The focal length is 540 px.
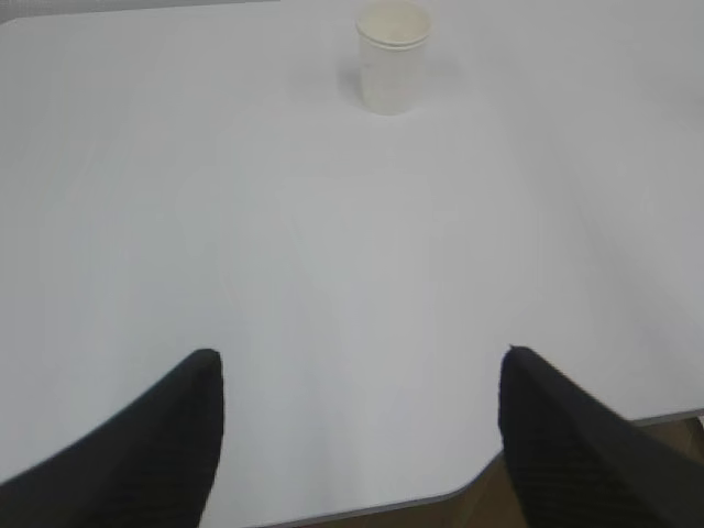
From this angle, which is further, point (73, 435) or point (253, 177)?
point (253, 177)

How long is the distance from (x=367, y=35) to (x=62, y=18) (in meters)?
0.40

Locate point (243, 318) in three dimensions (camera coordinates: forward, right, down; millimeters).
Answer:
(407, -82, 54)

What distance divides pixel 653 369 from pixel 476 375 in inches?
4.93

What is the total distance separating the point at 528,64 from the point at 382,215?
0.917 ft

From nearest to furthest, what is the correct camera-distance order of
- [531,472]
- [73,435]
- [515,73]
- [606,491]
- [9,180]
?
[606,491], [531,472], [73,435], [9,180], [515,73]

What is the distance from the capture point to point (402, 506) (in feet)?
1.11

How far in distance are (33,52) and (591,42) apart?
632 millimetres

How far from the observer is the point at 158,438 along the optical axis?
86 millimetres

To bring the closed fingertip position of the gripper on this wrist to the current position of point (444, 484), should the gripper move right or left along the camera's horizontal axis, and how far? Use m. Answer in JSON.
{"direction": "right", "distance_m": 0.055}

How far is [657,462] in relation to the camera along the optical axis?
7.5 centimetres

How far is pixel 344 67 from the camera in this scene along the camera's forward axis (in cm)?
60.1

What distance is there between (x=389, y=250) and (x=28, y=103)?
1.321ft

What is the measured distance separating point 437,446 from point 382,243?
0.550 feet

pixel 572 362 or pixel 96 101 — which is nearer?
pixel 572 362

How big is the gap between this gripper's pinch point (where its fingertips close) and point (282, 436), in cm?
25.6

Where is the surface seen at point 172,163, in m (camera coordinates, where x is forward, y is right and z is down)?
(0.506, -0.168, -0.077)

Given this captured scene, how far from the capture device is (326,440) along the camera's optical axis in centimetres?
35.3

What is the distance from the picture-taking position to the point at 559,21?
2.163 ft

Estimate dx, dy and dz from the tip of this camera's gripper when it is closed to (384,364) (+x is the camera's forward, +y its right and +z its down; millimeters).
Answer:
(265, 21, 53)

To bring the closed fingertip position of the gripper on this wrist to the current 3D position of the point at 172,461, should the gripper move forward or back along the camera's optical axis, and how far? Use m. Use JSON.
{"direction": "back", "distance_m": 0.029}

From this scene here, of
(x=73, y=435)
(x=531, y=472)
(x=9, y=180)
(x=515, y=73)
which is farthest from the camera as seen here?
(x=515, y=73)

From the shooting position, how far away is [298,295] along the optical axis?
42.0 cm

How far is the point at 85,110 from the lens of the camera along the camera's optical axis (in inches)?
21.61

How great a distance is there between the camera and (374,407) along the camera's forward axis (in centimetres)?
36.7

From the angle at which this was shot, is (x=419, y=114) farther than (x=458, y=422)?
Yes

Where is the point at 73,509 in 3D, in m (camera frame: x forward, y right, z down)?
(0.064, -0.033, 0.031)
